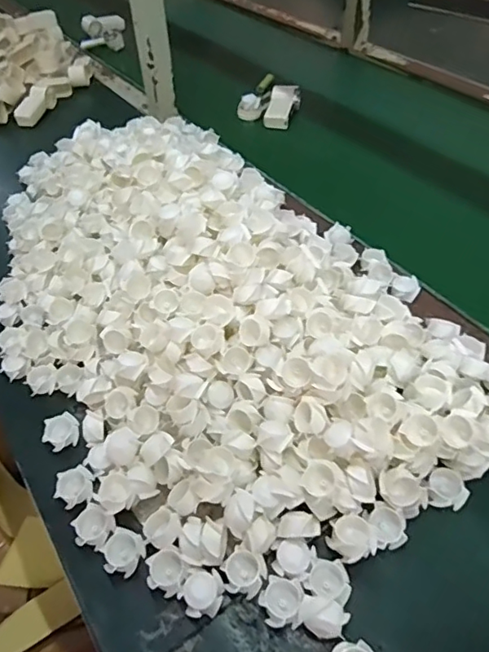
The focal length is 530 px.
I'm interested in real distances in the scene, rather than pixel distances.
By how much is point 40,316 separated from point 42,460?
0.570 feet

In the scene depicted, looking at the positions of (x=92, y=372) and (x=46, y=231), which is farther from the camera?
(x=46, y=231)

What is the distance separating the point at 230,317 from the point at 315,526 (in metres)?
0.18

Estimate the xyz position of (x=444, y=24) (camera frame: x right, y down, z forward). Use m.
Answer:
(0.466, -0.702, 1.194)

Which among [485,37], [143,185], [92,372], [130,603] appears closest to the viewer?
[130,603]

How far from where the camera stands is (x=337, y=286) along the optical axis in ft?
1.81

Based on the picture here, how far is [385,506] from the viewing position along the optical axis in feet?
1.39

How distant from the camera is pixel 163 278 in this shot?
533 millimetres

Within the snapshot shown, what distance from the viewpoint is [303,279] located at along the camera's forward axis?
1.676 feet

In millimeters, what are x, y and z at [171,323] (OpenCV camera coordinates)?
(-67, -3, 479)

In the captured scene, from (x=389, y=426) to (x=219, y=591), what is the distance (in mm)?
176

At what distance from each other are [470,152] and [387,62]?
0.24m

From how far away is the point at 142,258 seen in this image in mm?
538

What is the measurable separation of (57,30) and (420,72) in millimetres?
796

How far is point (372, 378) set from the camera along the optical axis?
1.527ft

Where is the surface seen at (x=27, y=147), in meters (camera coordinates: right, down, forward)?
(-0.375, -0.309, 0.865)

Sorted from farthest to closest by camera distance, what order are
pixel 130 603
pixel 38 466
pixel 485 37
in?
pixel 485 37, pixel 38 466, pixel 130 603

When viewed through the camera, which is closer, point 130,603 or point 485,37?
point 130,603

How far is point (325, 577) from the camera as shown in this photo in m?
0.40

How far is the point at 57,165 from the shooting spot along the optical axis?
0.72 m

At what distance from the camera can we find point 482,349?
1.707ft

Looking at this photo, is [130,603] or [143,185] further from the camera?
[143,185]

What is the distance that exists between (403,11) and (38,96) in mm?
883
